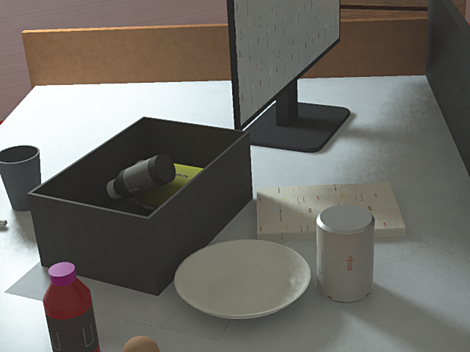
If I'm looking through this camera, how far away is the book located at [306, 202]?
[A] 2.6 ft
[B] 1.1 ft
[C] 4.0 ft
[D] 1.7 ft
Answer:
C
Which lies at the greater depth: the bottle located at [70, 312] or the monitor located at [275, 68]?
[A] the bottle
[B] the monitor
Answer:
B
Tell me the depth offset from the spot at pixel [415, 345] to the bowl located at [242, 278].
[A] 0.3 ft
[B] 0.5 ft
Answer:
B
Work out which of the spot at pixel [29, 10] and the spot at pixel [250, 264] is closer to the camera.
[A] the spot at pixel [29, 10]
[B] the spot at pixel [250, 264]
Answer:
B
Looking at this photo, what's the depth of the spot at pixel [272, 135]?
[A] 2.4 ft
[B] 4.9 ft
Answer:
B
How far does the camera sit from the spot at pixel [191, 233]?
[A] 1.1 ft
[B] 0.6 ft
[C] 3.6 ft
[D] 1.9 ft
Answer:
C
